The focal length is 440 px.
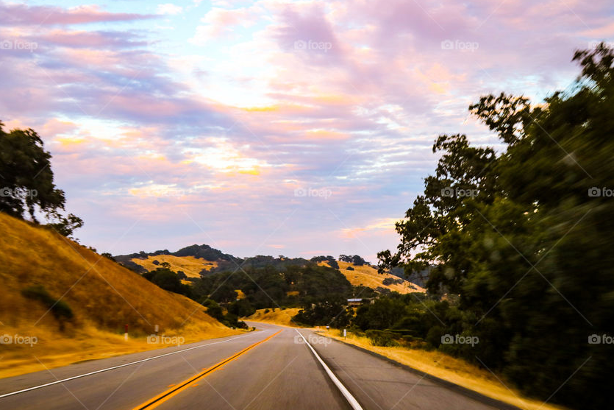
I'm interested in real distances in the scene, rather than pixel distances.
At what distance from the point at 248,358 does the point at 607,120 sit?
1339cm

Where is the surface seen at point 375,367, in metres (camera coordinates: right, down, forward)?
(2.15, 5.13, 13.77)

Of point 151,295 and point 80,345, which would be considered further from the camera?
point 151,295

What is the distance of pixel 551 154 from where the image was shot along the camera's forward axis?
11.1 m

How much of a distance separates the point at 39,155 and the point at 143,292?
57.2 ft

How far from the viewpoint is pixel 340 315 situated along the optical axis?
7679 centimetres

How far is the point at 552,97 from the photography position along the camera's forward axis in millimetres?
13030

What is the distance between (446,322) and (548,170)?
2136 cm

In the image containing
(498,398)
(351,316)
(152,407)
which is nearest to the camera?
(152,407)

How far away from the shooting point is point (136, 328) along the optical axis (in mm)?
35186

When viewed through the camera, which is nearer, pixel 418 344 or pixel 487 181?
pixel 487 181

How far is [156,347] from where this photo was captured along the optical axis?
25.7 meters

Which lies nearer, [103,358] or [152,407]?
[152,407]

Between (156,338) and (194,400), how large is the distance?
29.6 metres

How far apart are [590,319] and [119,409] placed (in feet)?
27.9

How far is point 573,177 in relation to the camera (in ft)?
31.1

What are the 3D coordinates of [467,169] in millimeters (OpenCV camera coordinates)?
(9511, -2088, 26132)

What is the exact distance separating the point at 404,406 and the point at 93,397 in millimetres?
5487

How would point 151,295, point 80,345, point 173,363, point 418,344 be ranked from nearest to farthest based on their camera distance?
1. point 173,363
2. point 80,345
3. point 418,344
4. point 151,295

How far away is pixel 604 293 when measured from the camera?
26.1 feet

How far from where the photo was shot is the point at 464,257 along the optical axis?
18869 mm

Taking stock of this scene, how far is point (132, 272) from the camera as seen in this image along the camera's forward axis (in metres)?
53.4

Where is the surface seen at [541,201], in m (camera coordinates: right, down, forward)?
(5.97, -0.09, 11.24)
